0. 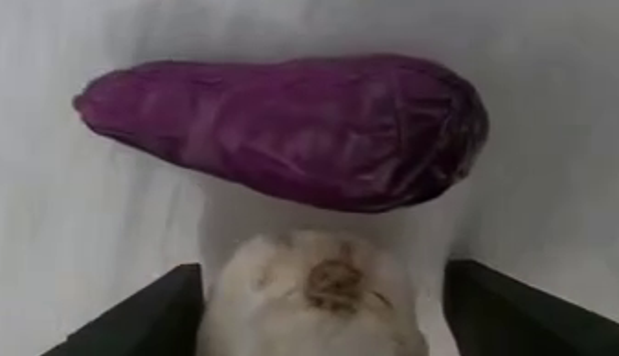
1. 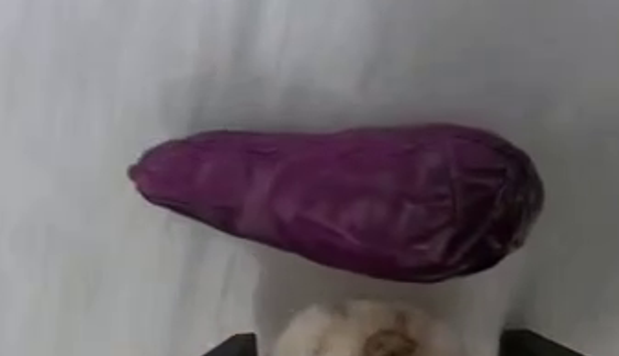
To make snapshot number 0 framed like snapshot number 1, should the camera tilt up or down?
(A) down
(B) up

(B)

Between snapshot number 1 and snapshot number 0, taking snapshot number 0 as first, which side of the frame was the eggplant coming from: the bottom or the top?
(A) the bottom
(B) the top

(B)

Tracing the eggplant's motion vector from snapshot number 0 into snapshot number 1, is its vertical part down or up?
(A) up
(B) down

(B)

